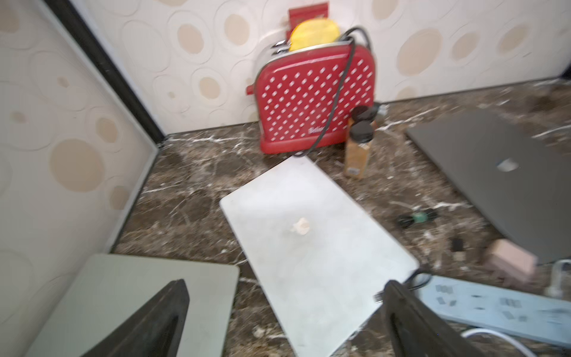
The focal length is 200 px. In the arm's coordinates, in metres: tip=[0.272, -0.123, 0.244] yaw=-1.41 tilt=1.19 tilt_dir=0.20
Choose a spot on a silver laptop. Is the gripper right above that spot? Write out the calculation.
Silver laptop: pixel (309, 235)
Going straight down, the gripper lands at: (302, 338)
Gap right in the picture ~ 0.021 m
Gap up in the picture ~ 0.133 m
Picture right, in the arm's axes = (cos(yaw), sin(yaw)) = (cos(-1.41), sin(-1.41)) = (0.160, -0.987)
Picture up, in the arm's axes = (-sin(yaw), cos(yaw)) = (0.987, 0.160)
Move = gap right * picture right + gap up * picture up = 0.021 * (0.160, -0.987) + 0.133 * (0.987, 0.160) = (0.135, 0.001) m
Target = tip + move = (0.272, -0.123) + (0.135, 0.001) = (0.407, -0.122) m
Distance to move = sqrt(0.135**2 + 0.001**2) = 0.135 m
Lined up (within 0.02 m)? 0.135 >= 0.02, so no
